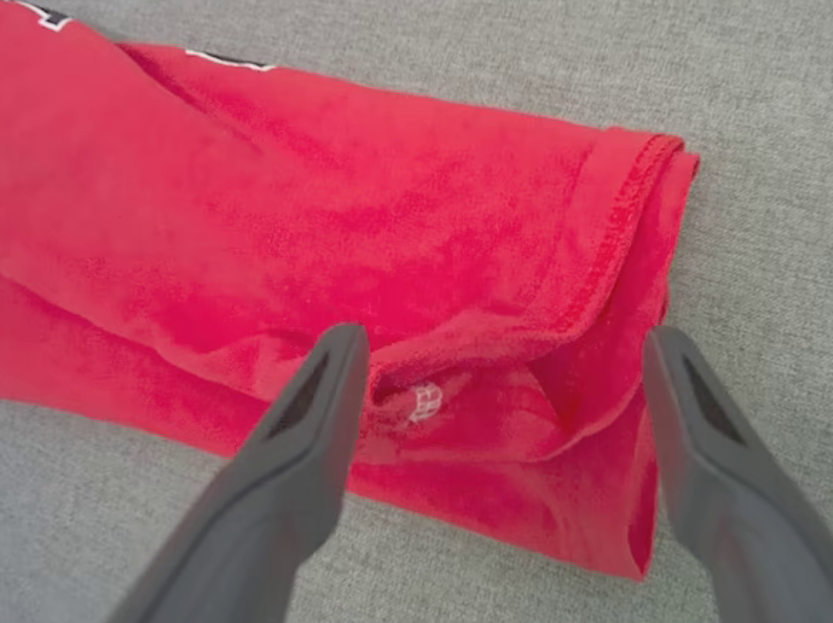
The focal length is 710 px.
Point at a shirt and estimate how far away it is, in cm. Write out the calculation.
Position in the image: (224, 195)
Edges: (117, 422), (216, 57)
Size in the image = √((216 - 117)² + (422 - 57)²) = 378 px
Real size ≈ 11.9 cm
Distance = focal length × real size / size in the image = 710 × 11.9 / 378 = 22.4 cm
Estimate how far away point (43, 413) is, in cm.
22.9
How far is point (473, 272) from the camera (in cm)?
18.1
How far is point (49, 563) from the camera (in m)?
0.216
